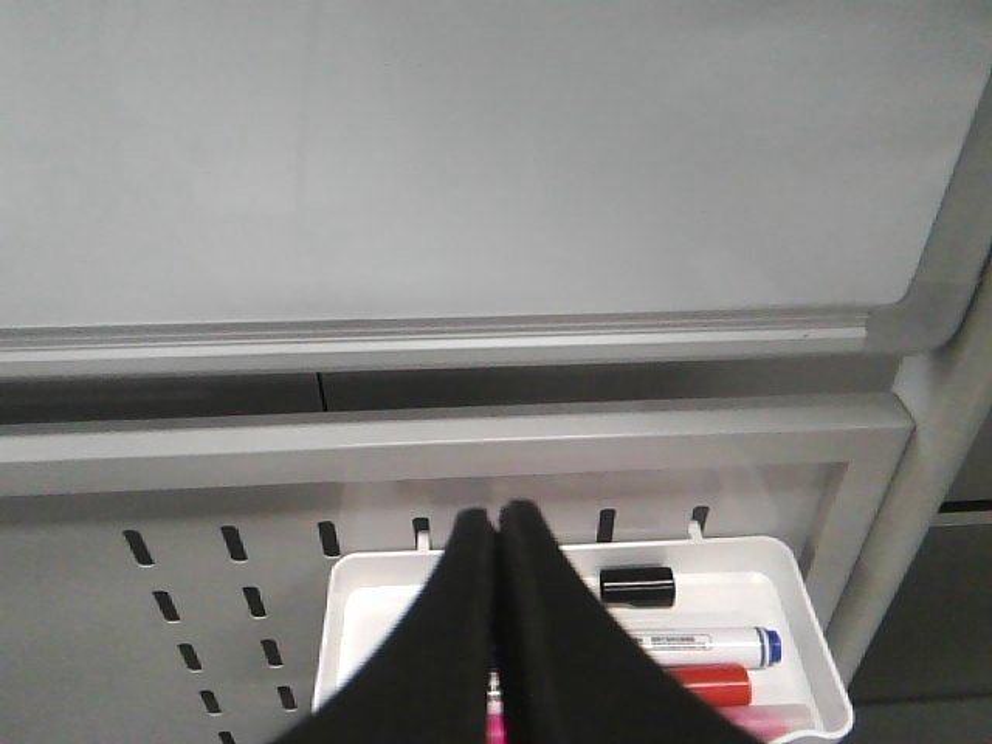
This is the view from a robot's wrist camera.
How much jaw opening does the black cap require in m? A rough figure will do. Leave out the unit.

0.02

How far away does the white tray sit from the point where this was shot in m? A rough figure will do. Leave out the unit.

0.32

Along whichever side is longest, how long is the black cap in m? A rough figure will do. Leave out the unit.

0.03

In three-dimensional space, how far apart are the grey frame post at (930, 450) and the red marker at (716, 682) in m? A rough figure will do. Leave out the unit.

0.12

